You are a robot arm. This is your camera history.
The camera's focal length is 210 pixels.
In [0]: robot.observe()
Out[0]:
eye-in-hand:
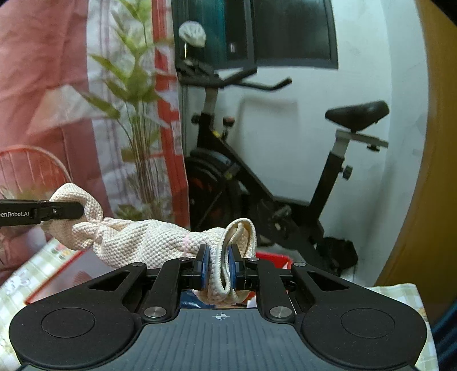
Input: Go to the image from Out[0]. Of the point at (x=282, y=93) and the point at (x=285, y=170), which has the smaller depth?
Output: The point at (x=282, y=93) is closer to the camera.
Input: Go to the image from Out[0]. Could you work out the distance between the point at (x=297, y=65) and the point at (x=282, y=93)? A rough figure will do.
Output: It's about 18 cm.
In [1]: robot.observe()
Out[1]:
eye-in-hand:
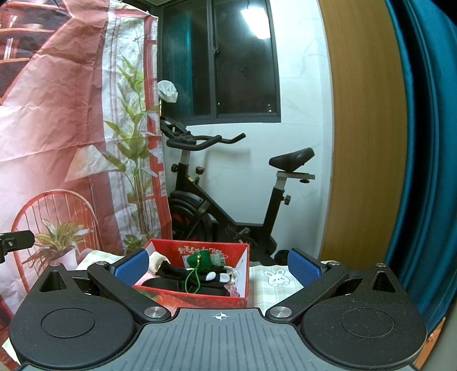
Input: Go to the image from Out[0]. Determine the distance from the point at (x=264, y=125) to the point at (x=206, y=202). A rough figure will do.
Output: The distance is about 52 cm.
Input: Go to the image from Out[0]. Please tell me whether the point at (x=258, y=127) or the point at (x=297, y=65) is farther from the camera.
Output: The point at (x=258, y=127) is further.
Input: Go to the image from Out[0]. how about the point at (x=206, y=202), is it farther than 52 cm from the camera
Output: yes
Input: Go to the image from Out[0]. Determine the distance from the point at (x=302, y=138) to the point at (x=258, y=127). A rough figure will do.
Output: 25 cm
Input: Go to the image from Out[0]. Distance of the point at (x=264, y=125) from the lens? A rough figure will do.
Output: About 108 cm.
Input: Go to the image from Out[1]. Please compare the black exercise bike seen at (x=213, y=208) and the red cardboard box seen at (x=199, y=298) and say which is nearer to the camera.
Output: That would be the red cardboard box.
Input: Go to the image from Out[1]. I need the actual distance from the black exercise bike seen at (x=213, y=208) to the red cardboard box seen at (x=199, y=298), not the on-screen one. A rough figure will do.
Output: Best guess: 91 cm.
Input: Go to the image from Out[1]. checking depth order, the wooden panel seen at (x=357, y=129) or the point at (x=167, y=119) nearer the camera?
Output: The wooden panel seen at (x=357, y=129) is in front.
